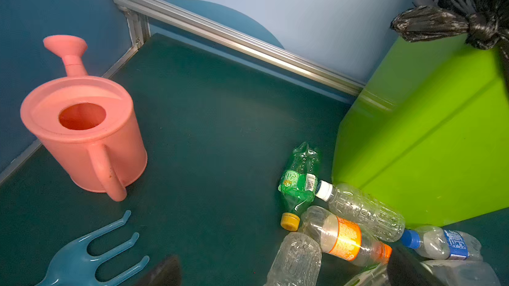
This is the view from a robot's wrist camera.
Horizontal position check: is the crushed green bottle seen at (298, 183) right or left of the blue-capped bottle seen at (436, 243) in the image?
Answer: Left.
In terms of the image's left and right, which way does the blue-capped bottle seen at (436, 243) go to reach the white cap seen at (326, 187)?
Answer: Left.
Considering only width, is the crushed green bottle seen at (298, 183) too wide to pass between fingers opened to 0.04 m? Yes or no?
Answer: Yes.
